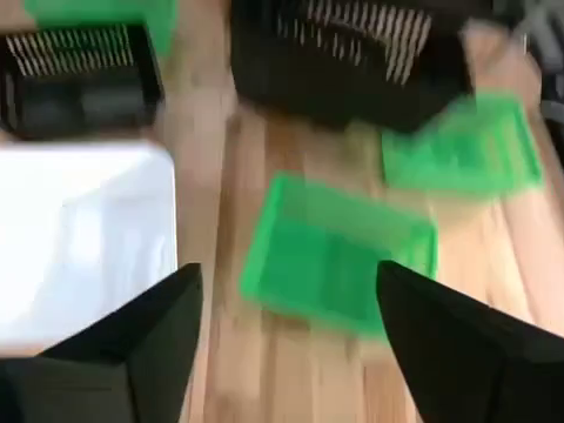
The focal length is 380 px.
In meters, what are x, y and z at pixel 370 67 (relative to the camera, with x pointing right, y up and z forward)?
(0.076, 0.124, 0.332)

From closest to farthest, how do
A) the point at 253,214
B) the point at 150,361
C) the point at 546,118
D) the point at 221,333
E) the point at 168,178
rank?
the point at 150,361, the point at 168,178, the point at 221,333, the point at 253,214, the point at 546,118

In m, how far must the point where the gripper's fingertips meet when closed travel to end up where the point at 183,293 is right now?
0.038

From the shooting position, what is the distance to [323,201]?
0.338 m

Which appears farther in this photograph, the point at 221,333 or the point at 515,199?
the point at 515,199

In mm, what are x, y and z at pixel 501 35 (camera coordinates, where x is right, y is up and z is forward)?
(284, 229, 507)

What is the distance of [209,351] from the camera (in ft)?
1.016

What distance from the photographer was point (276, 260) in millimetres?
350

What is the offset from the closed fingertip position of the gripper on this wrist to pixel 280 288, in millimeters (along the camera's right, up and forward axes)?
(-6, -50, 230)

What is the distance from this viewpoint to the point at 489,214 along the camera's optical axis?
1.383 ft

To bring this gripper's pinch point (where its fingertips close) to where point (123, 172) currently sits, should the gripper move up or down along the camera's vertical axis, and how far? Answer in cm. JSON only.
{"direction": "up", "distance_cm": 5.0}

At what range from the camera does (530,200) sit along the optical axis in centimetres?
44.1

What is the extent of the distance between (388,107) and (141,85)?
10.13 inches

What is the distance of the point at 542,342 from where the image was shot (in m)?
0.065

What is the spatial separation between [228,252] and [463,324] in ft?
0.956

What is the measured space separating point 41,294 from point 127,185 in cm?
11.3

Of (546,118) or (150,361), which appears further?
(546,118)

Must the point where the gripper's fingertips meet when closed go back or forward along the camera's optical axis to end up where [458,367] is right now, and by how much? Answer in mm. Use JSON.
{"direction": "back", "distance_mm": 38}

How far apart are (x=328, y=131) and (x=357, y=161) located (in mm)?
48

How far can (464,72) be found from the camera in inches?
13.00

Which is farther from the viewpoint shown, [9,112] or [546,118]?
[546,118]

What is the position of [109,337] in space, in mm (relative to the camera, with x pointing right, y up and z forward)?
(-29, -21, 61)

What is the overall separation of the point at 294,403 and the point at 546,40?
22.67 inches

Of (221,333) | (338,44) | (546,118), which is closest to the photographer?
(221,333)

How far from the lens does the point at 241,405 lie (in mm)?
298

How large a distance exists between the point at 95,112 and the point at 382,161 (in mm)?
307

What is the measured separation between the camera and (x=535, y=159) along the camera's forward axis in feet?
1.281
